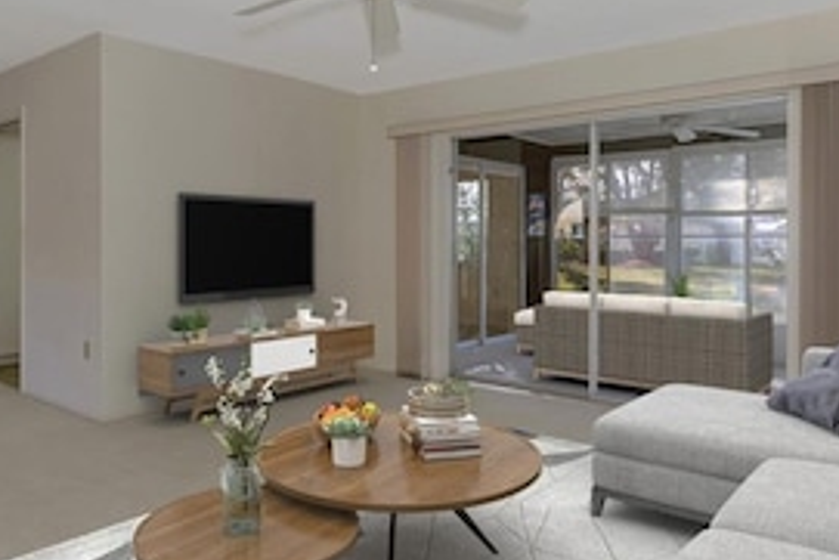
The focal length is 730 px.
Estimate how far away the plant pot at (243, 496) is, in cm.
210.4
